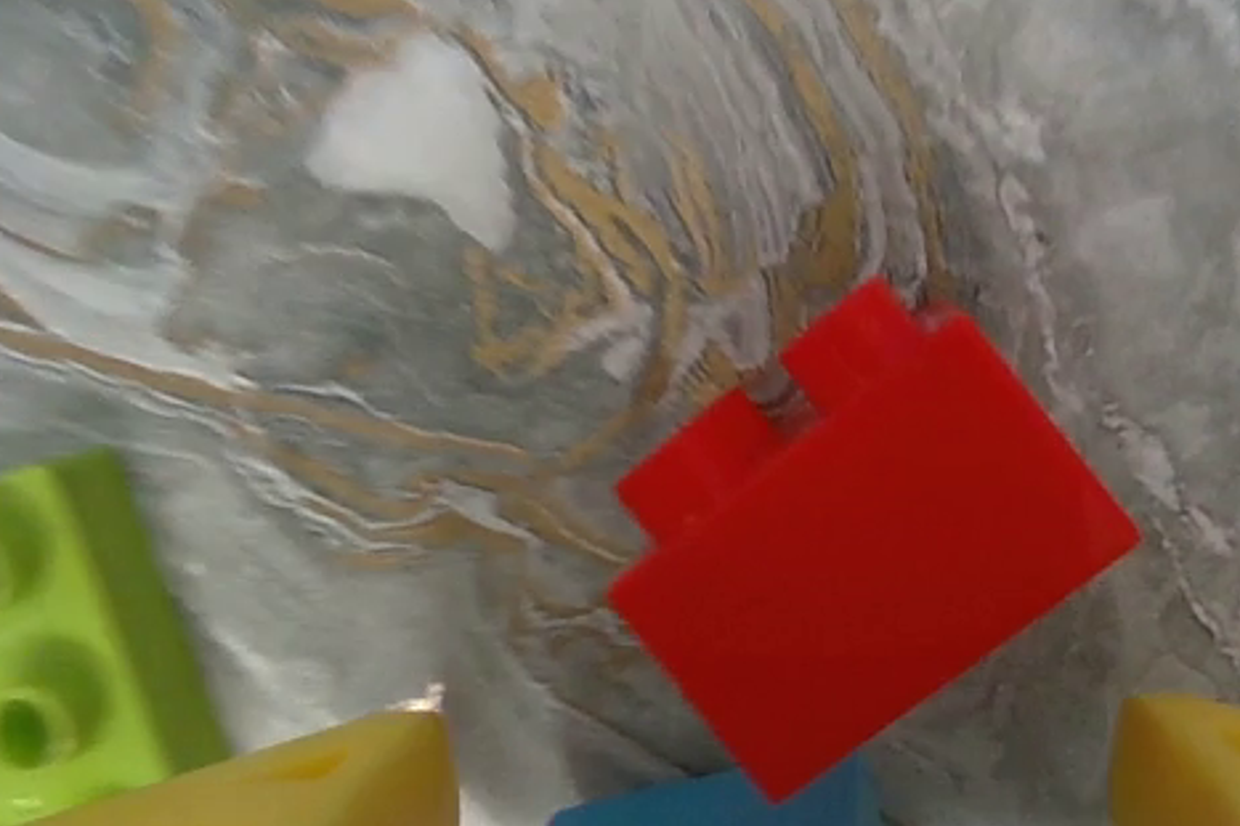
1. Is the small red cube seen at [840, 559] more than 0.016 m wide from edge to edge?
yes
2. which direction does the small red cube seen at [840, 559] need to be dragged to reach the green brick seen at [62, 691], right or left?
left
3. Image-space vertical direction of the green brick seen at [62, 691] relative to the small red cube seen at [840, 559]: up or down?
down
